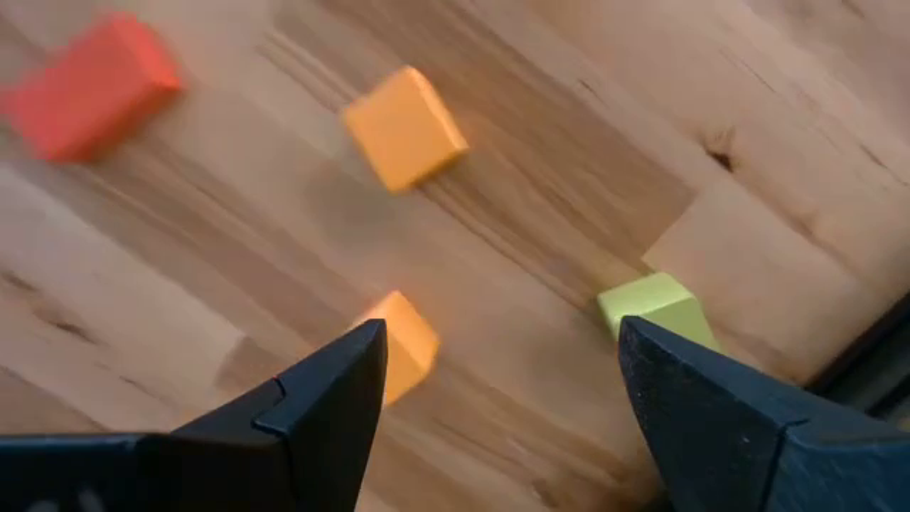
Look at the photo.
Which sideways nudge to the red block near (87, 87) is the risky one with the green block near (657, 309) nearby, left or right from the camera's view?
Answer:
Right
If the photo were flipped vertically, which side would the red block near (87, 87) be on, right or left?
Answer:
Left
Which direction, right or left, would you tug the green block near (657, 309) to get it nearer the middle of the image?
Answer:
Left
